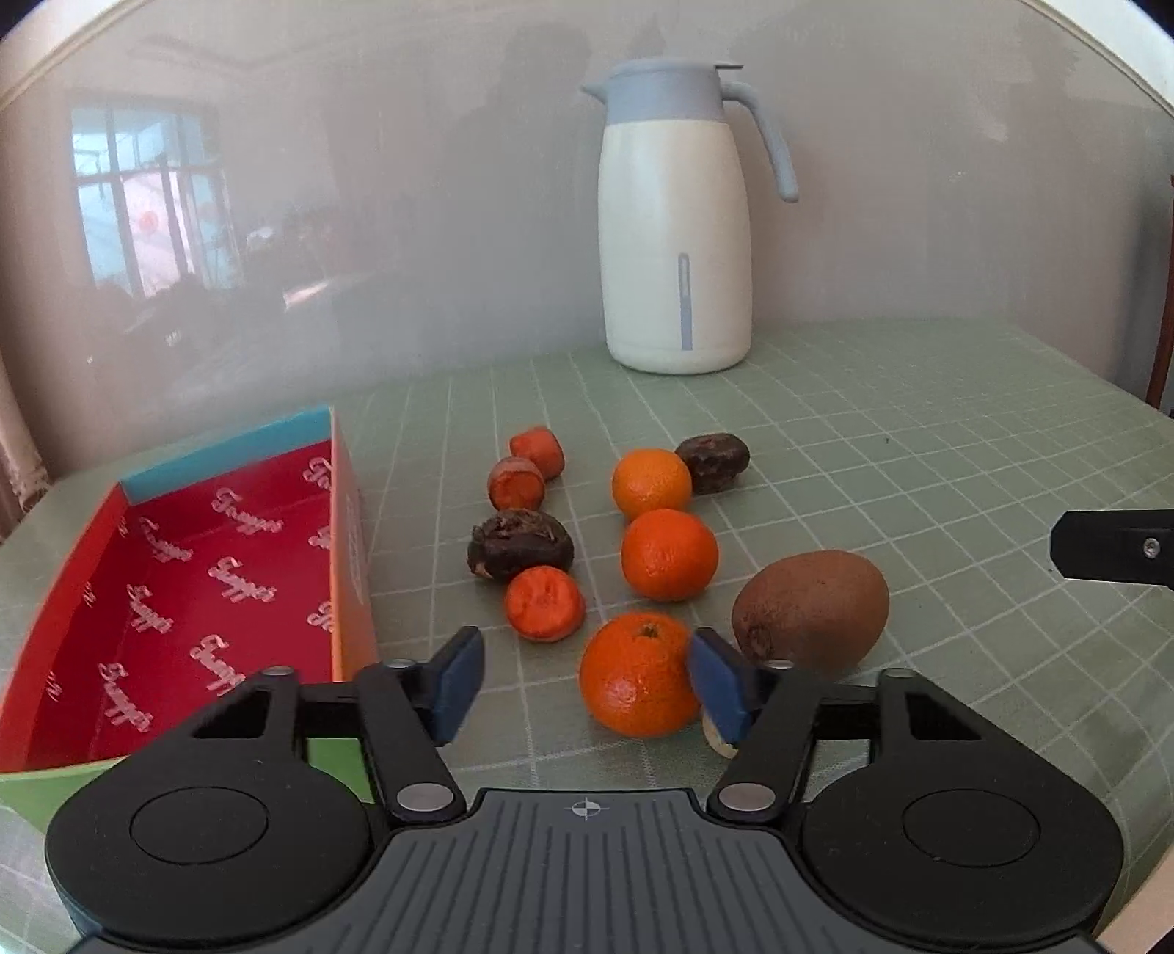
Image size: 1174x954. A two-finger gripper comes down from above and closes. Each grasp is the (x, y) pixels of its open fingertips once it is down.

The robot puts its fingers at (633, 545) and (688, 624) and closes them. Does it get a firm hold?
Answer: Yes

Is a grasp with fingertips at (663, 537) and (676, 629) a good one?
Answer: Yes

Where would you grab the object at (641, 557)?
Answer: [[577, 583], [764, 572]]

